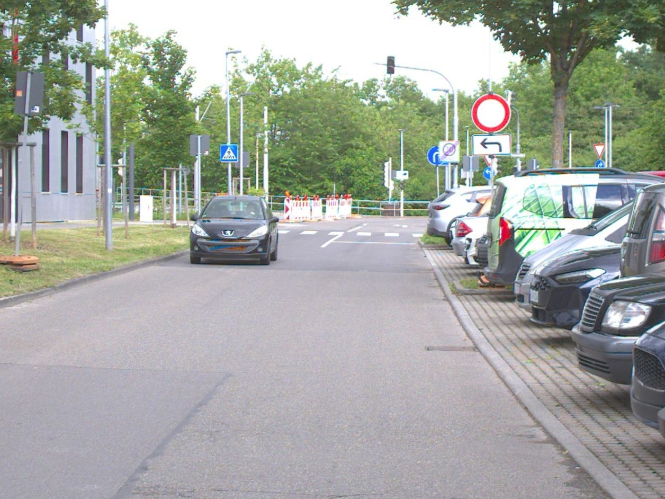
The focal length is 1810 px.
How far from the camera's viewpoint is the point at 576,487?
999 cm

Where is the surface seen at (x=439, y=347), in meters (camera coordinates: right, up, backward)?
(1.11, -1.01, -18.86)

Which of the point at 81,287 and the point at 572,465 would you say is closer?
the point at 572,465

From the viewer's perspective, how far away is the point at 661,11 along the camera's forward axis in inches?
1059

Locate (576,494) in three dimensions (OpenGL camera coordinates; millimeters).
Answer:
(1306, -1302, -9759)

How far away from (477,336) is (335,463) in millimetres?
9771

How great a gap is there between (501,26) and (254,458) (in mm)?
18338

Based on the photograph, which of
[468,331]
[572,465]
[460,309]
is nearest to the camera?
[572,465]

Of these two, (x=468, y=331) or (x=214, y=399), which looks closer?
(x=214, y=399)

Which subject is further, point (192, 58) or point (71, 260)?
point (192, 58)

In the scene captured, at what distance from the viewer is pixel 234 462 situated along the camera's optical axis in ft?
34.8

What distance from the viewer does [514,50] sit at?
2973 centimetres

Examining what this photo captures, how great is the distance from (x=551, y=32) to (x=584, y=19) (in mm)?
550

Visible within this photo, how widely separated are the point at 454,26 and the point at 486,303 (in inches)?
185

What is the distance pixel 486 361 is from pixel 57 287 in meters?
9.21

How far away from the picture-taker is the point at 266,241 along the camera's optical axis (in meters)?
37.3

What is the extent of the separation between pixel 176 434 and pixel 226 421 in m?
0.84

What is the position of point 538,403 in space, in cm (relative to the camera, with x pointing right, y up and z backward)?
(156, -116, -1375)

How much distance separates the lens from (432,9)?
28.8 m

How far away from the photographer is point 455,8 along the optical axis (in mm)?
28433

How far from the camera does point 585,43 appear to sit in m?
28.7

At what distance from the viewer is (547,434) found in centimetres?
1208

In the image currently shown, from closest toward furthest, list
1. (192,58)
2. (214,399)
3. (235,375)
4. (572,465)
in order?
1. (572,465)
2. (214,399)
3. (235,375)
4. (192,58)
